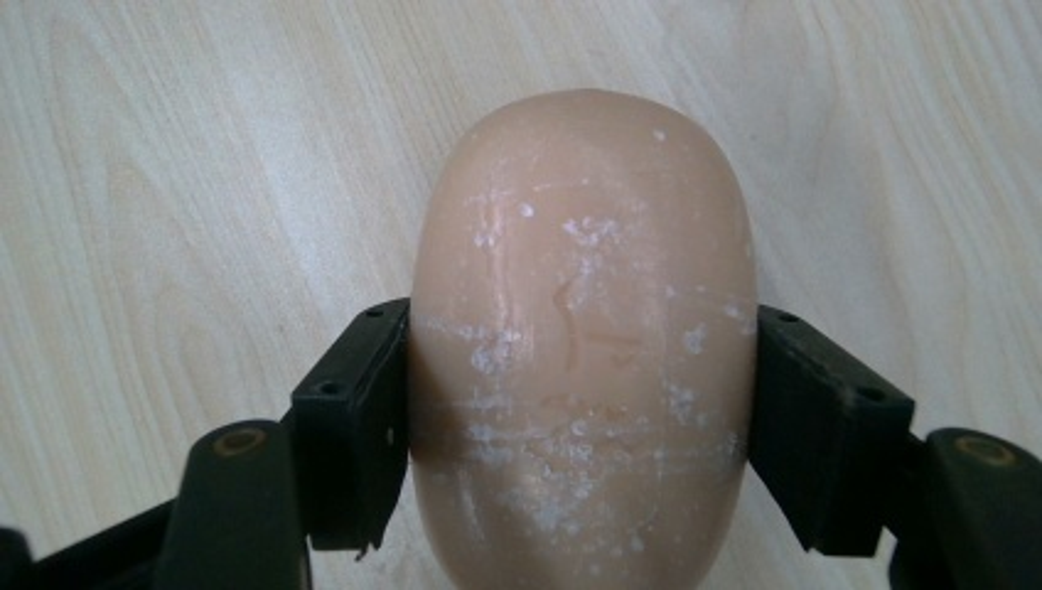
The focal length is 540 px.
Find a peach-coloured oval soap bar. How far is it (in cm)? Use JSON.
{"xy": [583, 325], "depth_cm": 7.1}
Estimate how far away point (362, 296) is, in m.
0.144
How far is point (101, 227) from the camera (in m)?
0.147
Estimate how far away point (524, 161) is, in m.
0.076
